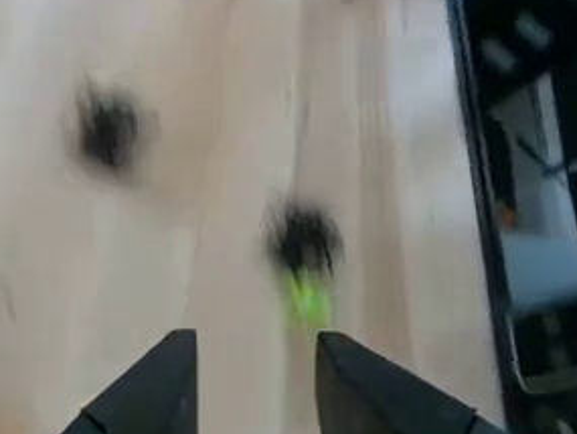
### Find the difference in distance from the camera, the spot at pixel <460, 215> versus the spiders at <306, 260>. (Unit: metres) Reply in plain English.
Looks like 0.105 metres.

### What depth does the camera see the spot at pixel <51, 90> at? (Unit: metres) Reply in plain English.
Roughly 0.238 metres.

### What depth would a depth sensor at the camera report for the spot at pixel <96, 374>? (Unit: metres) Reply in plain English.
Looks like 0.201 metres.

